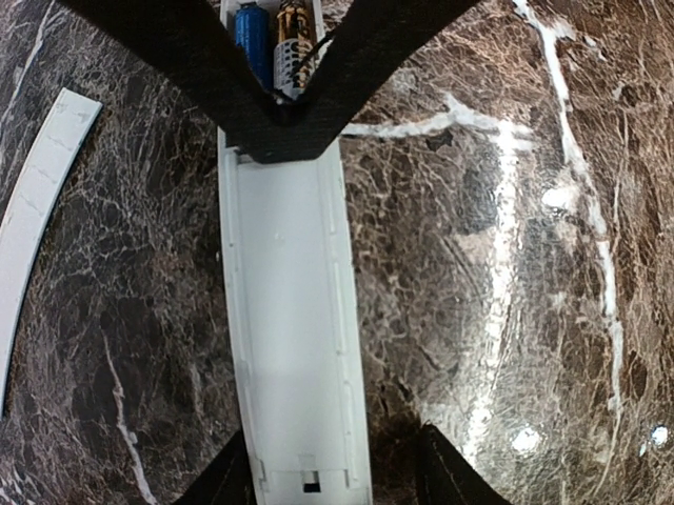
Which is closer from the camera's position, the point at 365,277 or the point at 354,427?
the point at 354,427

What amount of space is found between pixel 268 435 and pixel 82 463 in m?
0.099

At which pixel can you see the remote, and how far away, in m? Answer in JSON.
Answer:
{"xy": [290, 316], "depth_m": 0.076}

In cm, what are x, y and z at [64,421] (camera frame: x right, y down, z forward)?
(-10.4, 6.6, 10.6)

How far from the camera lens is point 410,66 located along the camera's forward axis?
10.1cm

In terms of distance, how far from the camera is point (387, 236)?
0.099 meters

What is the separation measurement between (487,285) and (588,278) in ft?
0.119

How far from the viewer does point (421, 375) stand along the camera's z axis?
96 millimetres

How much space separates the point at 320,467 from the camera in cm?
7.4

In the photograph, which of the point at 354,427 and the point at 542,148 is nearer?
the point at 354,427

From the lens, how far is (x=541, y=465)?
90mm

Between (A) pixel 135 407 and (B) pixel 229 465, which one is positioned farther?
(A) pixel 135 407

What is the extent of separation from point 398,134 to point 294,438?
0.086 metres

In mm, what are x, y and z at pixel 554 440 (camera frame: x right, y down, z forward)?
(73, 61, 91)

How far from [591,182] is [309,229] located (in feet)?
0.304

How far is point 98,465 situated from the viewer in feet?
0.340

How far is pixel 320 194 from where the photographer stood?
78 millimetres

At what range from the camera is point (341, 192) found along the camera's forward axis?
0.260 feet
